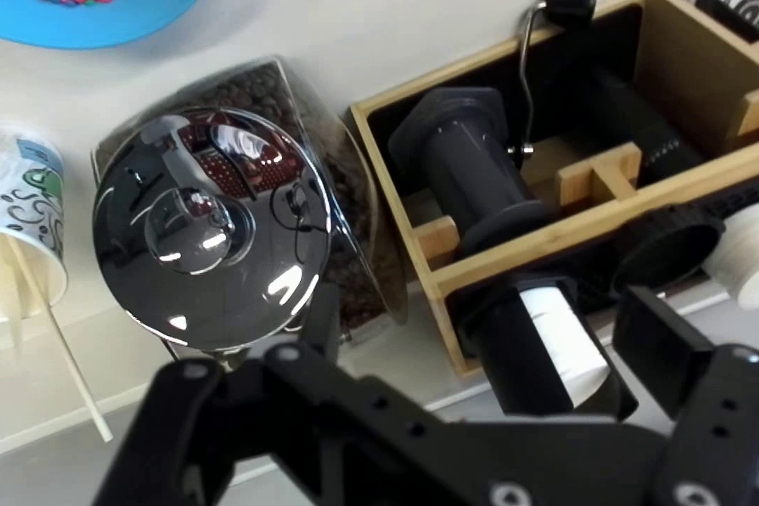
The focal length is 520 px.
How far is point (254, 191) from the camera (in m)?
0.274
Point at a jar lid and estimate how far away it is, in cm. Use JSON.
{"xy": [214, 208], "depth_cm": 27.2}
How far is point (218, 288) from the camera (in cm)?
27.3
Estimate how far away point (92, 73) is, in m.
0.349
